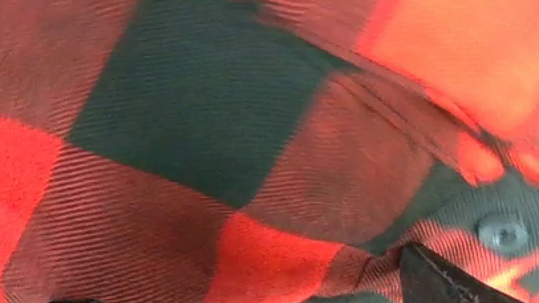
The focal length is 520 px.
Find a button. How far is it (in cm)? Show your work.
Pixel: (503, 234)
Edges: (478, 234), (529, 234)
Span in the image = 529 - 478 = 51 px
Physical span: about 1.4 cm
Distance from the camera = focal length * physical span / span in the image = 520 * 1.4 / 51 = 14.3 cm
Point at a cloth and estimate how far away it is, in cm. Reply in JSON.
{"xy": [182, 95], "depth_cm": 9.7}
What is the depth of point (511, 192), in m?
0.125
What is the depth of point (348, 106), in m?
0.106
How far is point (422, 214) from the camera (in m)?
0.125
